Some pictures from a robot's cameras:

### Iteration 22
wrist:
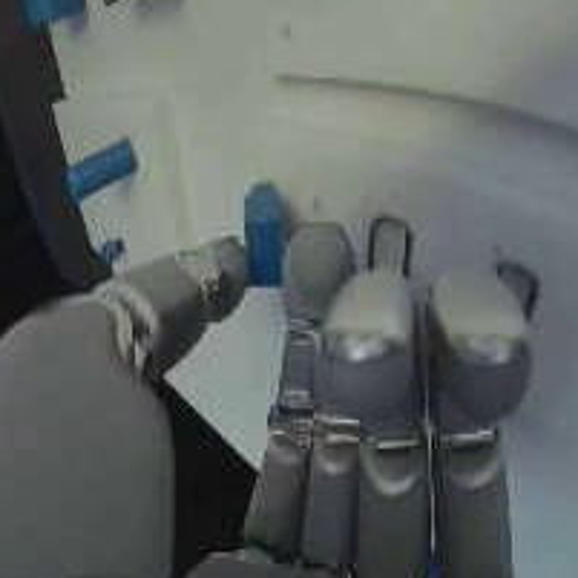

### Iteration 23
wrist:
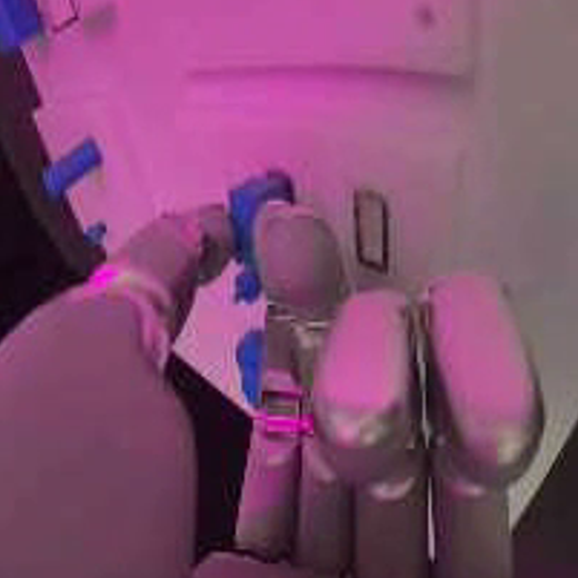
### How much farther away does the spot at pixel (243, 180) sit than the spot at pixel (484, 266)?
Around 5 cm, I think.

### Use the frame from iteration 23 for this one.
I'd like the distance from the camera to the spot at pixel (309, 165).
Around 13 cm.

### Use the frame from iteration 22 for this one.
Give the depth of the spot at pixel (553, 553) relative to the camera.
About 12 cm.

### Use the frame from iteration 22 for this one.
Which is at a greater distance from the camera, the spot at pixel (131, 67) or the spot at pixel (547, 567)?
Probably the spot at pixel (131, 67).

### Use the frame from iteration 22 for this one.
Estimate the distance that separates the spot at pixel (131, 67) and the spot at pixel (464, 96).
Close to 17 cm.

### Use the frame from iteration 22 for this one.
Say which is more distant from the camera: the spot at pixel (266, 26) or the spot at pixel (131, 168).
The spot at pixel (131, 168), by depth.

